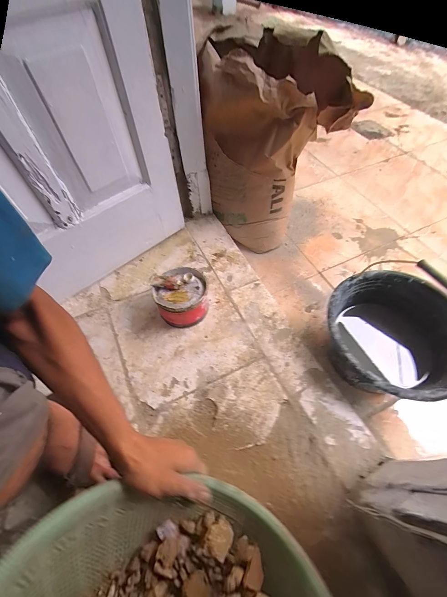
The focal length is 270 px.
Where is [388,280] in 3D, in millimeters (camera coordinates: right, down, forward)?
(398, -42, 643)

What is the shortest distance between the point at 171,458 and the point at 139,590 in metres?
0.18

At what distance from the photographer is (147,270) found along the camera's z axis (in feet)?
2.48

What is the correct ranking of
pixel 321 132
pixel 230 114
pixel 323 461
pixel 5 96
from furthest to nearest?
1. pixel 321 132
2. pixel 230 114
3. pixel 323 461
4. pixel 5 96

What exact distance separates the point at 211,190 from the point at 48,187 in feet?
1.50

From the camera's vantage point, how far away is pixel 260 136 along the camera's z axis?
2.217 ft

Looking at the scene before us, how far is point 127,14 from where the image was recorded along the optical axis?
44.4 cm

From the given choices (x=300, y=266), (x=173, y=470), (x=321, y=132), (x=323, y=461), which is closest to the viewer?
(x=173, y=470)

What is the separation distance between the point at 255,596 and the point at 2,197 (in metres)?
0.54

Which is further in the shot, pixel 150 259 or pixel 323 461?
pixel 150 259

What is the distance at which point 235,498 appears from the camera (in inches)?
14.59

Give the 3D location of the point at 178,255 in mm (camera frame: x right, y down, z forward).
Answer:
(-134, -126, 791)

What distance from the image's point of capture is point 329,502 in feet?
1.56

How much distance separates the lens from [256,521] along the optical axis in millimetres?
359

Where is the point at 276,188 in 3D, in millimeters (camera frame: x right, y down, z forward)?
(156, -322, 787)

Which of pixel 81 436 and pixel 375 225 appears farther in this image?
pixel 375 225

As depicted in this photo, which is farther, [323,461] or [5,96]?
[323,461]

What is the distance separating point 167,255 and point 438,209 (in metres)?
1.02

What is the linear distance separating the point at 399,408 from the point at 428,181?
1.03 meters

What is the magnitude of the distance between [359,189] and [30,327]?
3.838ft

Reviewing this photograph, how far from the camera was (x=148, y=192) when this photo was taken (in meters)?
0.69

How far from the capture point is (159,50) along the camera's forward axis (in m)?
0.53

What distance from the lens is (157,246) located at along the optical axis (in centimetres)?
80.4
